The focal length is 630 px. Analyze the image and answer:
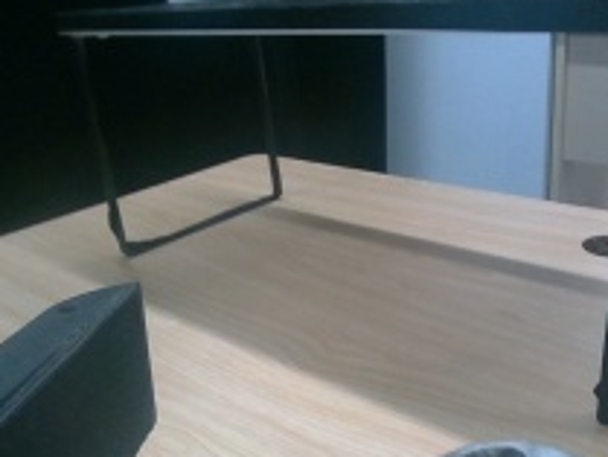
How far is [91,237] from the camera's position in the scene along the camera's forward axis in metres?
0.830

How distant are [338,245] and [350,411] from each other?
31.7 cm

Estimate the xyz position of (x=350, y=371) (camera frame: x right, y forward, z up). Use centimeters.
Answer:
(3.6, 47.6, -10.8)

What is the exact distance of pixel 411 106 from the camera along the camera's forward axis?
2.295 metres

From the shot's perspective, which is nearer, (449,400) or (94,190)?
(449,400)

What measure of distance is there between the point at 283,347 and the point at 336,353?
0.046 meters

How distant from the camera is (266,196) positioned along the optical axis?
3.000 feet

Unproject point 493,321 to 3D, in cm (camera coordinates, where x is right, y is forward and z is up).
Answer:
(16.3, 52.6, -8.0)

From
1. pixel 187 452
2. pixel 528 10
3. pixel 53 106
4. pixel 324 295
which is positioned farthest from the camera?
pixel 53 106

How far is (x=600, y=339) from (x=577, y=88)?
61.15 inches

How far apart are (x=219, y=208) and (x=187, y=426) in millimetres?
498

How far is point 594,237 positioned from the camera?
0.683m

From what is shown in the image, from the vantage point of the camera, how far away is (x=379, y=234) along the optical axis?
75.0 centimetres

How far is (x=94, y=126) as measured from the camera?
2.320 feet

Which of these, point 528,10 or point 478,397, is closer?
point 528,10

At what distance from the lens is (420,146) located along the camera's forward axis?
2315 mm

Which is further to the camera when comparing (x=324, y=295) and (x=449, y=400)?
(x=324, y=295)

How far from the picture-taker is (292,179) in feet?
3.351

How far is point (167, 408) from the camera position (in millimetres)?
456

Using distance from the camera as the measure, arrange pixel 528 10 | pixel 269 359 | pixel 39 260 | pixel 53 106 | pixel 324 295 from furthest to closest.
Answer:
pixel 53 106
pixel 39 260
pixel 324 295
pixel 269 359
pixel 528 10

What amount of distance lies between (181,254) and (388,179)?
37.2cm

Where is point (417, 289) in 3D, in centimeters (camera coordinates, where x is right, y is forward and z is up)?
(11.0, 59.8, -5.9)

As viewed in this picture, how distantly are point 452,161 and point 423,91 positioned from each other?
0.267 metres
